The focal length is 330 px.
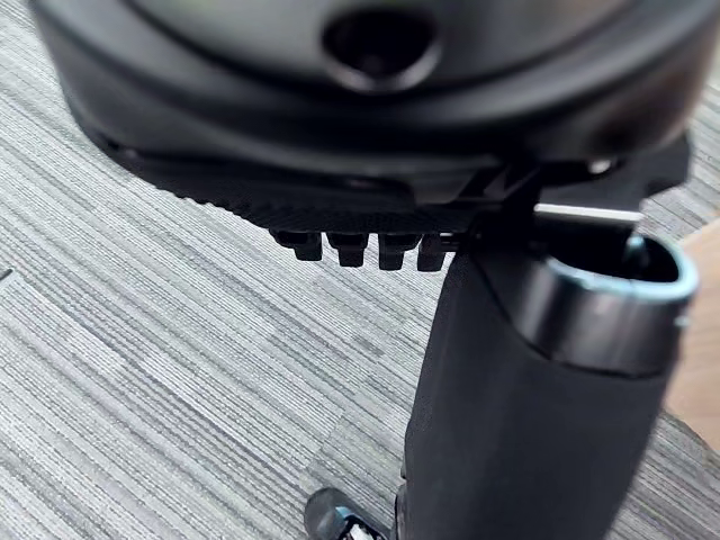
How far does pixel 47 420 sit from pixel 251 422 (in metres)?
0.236

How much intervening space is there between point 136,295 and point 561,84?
541 millimetres

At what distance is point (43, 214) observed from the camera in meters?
0.473

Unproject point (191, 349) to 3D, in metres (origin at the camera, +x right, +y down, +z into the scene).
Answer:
(-0.241, 0.082, 0.441)

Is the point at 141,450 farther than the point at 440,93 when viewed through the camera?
Yes

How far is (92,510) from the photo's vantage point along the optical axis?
371 mm

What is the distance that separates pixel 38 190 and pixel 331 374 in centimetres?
50.5

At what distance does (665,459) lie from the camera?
1.546 ft

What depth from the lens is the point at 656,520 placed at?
443 mm

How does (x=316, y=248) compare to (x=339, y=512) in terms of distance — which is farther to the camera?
(x=339, y=512)

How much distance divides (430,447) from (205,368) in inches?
17.46

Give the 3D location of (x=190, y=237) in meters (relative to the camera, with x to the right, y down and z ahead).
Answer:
(-0.271, -0.073, 0.494)

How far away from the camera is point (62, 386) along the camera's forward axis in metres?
0.407

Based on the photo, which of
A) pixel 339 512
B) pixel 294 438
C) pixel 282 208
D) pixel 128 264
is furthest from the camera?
pixel 128 264

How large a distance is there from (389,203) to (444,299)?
0.087 feet

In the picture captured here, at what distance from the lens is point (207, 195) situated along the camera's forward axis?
5.7cm

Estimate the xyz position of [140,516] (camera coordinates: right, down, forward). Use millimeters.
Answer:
(-265, 259, 375)

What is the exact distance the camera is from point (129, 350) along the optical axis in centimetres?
43.1

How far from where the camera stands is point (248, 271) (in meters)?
0.488

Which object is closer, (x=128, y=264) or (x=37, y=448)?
(x=37, y=448)

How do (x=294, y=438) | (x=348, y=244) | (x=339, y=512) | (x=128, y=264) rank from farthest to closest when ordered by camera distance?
1. (x=128, y=264)
2. (x=294, y=438)
3. (x=339, y=512)
4. (x=348, y=244)

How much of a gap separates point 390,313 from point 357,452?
0.626ft

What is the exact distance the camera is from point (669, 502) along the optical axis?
45.2cm
